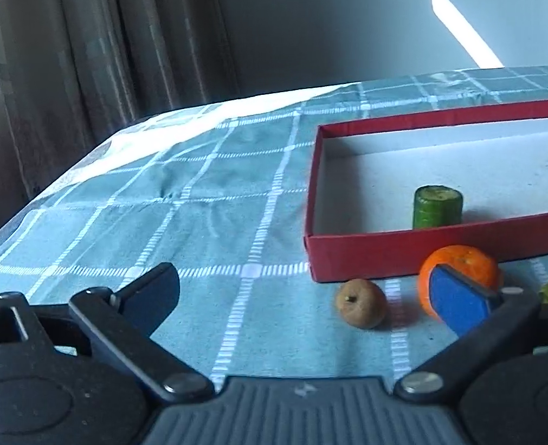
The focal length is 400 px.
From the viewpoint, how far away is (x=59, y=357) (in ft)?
0.22

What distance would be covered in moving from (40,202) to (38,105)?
45.9 cm

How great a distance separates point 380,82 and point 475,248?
0.48 m

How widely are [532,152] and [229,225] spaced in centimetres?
27.0

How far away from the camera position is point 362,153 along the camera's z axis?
364 mm

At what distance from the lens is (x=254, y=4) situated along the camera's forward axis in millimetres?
1144

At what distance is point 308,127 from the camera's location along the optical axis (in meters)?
0.46

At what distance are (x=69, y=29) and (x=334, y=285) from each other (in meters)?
0.83

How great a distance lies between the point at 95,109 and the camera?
818 mm

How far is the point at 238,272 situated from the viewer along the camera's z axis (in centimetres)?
25.7

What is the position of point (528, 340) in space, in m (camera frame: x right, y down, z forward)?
(0.059, 0.030, 0.079)

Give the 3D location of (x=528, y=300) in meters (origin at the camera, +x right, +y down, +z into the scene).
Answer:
(0.062, 0.021, 0.084)

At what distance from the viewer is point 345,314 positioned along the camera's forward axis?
190 millimetres

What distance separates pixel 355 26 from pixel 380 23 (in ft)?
0.26

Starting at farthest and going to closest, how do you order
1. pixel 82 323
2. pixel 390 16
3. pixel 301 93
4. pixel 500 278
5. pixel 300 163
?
pixel 390 16
pixel 301 93
pixel 300 163
pixel 500 278
pixel 82 323

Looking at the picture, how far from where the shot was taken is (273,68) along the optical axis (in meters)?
1.24

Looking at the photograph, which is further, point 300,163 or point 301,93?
point 301,93

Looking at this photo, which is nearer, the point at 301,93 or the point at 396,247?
the point at 396,247

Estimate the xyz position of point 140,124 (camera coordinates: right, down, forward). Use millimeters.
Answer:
(-234, -163, 659)

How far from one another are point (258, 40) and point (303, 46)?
0.16 m

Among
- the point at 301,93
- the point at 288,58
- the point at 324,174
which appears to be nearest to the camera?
the point at 324,174

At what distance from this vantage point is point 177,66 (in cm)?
111.7

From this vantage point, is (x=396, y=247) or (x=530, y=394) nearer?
(x=530, y=394)
